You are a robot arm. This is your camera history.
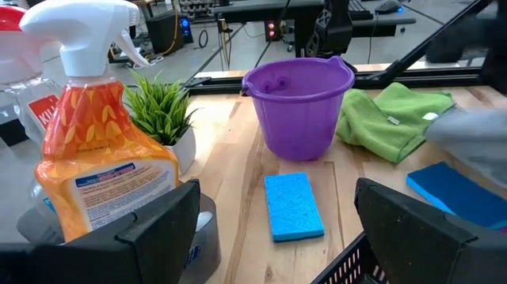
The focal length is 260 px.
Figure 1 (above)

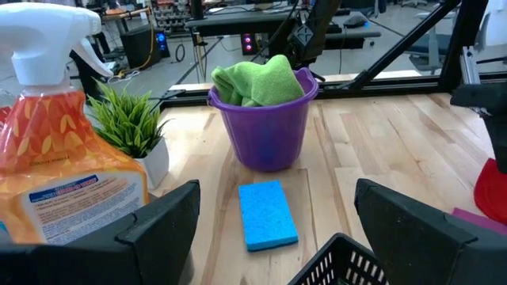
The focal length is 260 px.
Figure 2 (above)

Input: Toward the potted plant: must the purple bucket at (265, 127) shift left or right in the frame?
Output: left
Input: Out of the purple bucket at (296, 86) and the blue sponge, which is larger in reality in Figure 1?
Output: purple bucket
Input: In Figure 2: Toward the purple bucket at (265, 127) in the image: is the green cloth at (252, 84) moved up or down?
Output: down
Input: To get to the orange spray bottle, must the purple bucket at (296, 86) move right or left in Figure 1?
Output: left
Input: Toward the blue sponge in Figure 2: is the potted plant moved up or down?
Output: down
